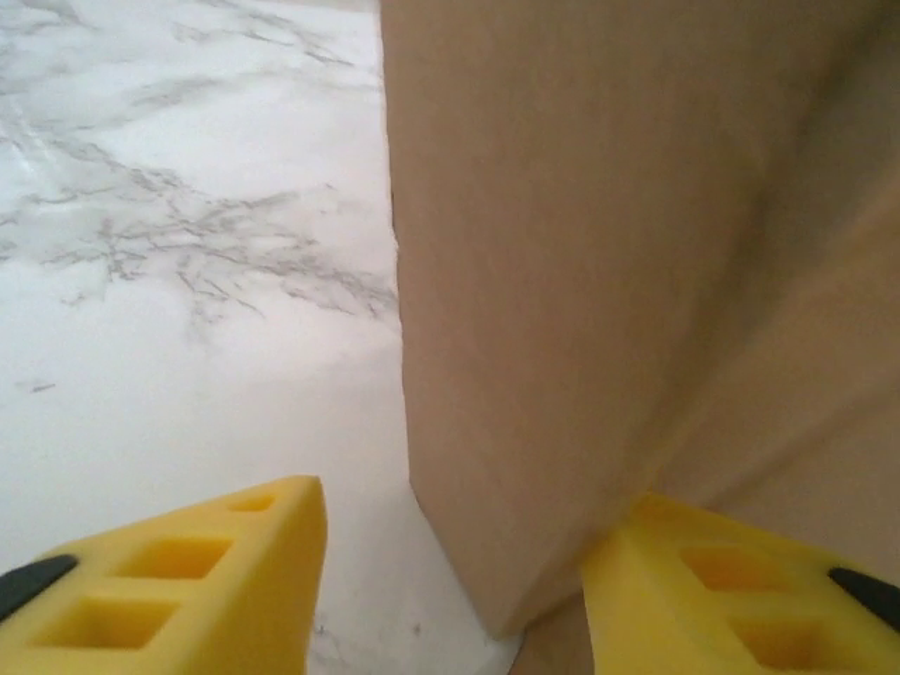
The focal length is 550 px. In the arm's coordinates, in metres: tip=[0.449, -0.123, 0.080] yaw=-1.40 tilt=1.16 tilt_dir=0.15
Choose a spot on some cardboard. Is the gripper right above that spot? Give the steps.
Cardboard: at (588, 151)
Going straight down, the gripper lands at: (437, 593)
Error right in the picture ≈ 0.008 m
Error up in the picture ≈ 0.011 m
Picture right, in the arm's axes = (cos(yaw), sin(yaw)) = (cos(-1.40), sin(-1.40)) = (0.170, -0.985)
Picture up, in the arm's axes = (-sin(yaw), cos(yaw)) = (0.985, 0.170)
Move = error right * picture right + error up * picture up = 0.008 * (0.170, -0.985) + 0.011 * (0.985, 0.170) = (0.012, -0.006) m
Goal = tip + move = (0.449, -0.123) + (0.012, -0.006) = (0.461, -0.129) m
Length of the move = sqrt(0.012^2 + (-0.006)^2) = 0.013 m
Lined up (within 0.02 m)? 0.013 < 0.02, so yes
